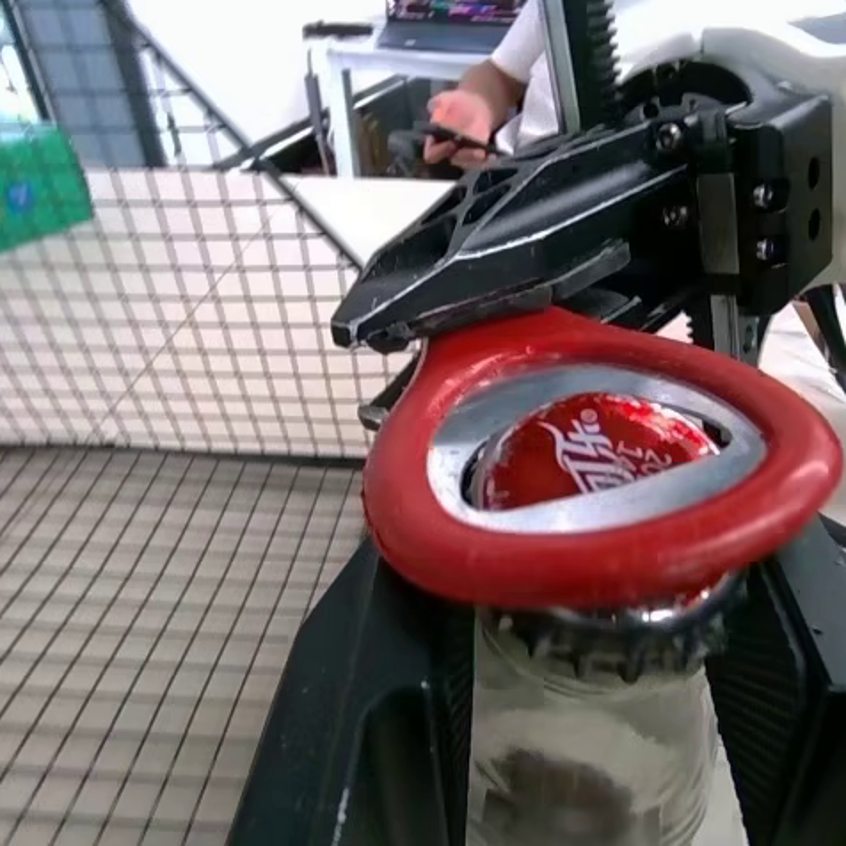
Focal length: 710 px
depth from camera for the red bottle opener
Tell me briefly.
Depth: 57 mm.

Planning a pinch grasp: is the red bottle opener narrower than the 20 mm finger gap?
nope

